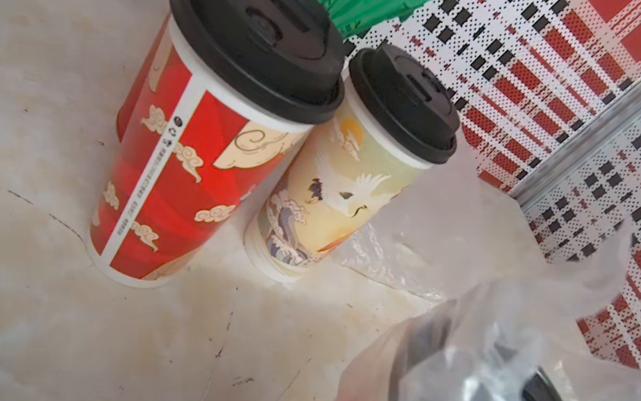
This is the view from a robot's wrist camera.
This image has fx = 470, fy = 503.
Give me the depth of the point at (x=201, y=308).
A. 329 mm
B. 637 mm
A.
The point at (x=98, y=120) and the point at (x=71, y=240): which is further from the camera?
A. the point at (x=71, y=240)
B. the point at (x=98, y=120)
B.
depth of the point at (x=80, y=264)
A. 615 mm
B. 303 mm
B.
